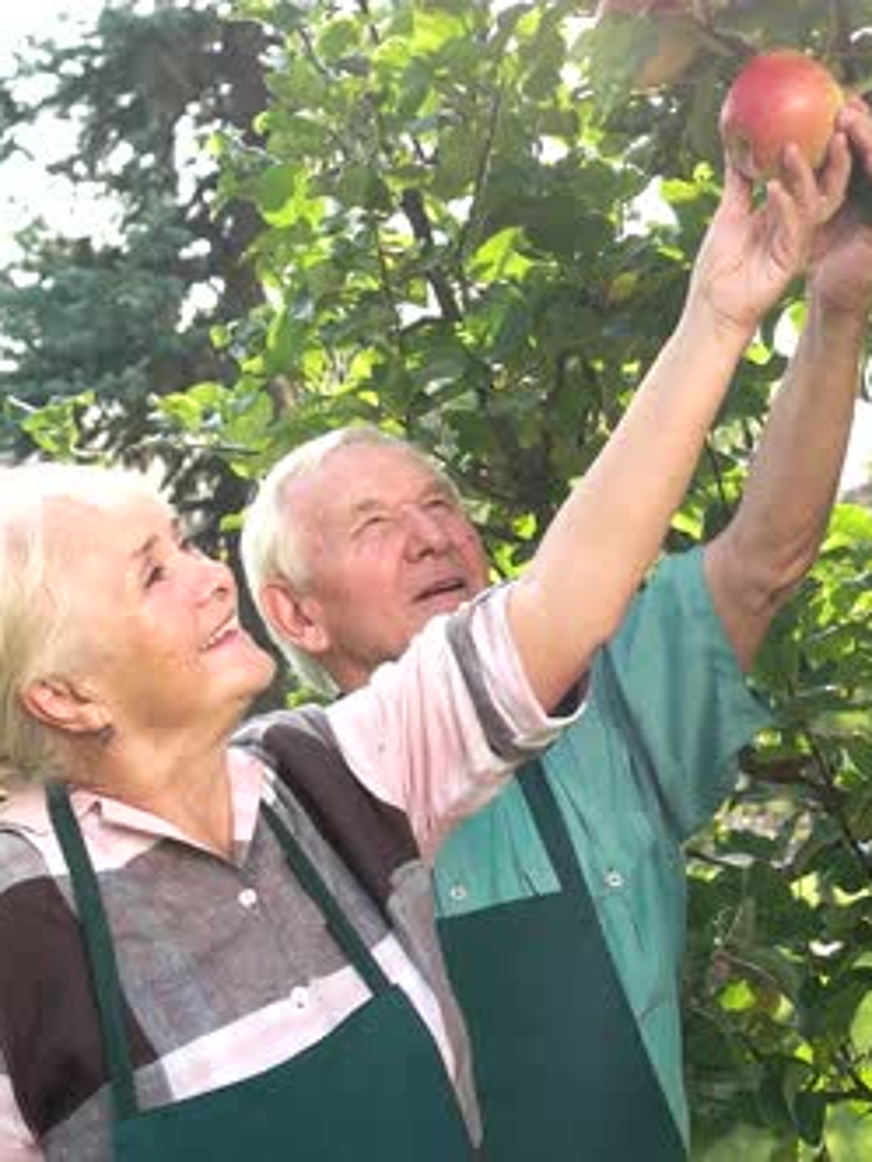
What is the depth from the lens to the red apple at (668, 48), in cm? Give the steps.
Opposite edges: (685, 16), (646, 90)
Actual size across the view ≈ 7.4 cm
Size in the image = √((685 − 646)² + (90 − 16)²) = 84 px
Focal length ≈ 2430 px
Depth = focal length × actual size / size in the image = 2430 × 7.4 / 84 = 214.1 cm
